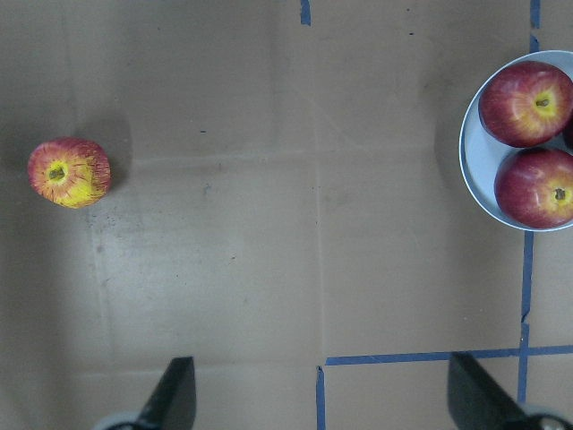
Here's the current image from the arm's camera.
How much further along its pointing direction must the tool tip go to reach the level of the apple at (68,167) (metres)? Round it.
About 0.23 m
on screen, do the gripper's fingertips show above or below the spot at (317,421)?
Above
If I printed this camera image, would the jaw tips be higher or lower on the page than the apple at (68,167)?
Lower
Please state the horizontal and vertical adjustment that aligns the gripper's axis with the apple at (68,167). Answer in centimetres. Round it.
22 cm to the left, then 8 cm up
